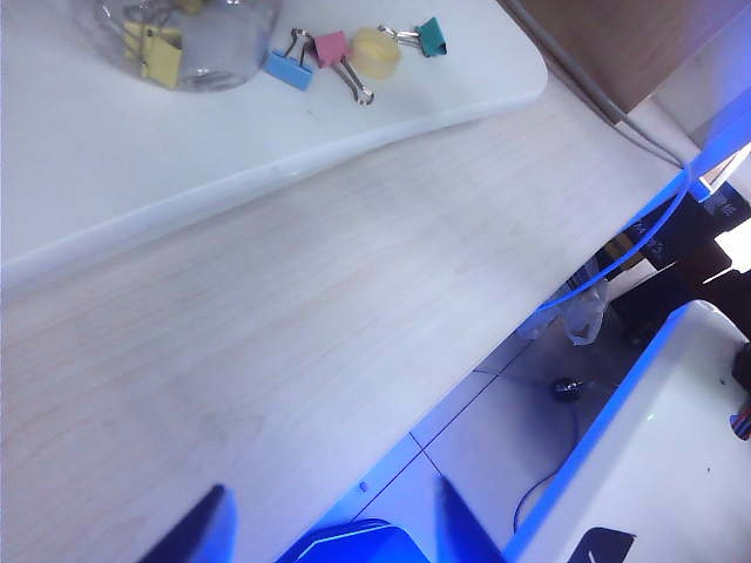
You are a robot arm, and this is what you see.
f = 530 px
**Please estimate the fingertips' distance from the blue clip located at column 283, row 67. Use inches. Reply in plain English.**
The straight-line distance between the gripper tips and the blue clip located at column 283, row 67 is 10.5 inches.

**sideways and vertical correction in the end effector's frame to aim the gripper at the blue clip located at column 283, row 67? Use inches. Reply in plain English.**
To line the gripper up with the blue clip located at column 283, row 67 in its own frame, it should move 2.0 inches to the left and 1.6 inches up.

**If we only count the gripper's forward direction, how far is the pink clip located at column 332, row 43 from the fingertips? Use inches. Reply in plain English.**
The axial distance from the jaws to the pink clip located at column 332, row 43 is 11.5 inches.

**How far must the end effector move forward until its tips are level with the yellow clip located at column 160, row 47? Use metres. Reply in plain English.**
Measured along the approach axis, the fingertips are short of the yellow clip located at column 160, row 47 by 0.222 metres.

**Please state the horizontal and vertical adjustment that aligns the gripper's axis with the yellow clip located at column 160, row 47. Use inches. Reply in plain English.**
The alignment correction needed for the yellow clip located at column 160, row 47 in gripper coordinates is 4.1 inches to the left and 2.1 inches up.

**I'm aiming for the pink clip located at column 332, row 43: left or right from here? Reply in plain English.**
With respect to the fingers, the pink clip located at column 332, row 43 is located on the left.

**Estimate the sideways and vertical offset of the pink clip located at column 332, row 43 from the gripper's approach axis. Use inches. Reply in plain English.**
The alignment correction needed for the pink clip located at column 332, row 43 in the gripper's frame is 1.0 inches to the left and 1.9 inches up.

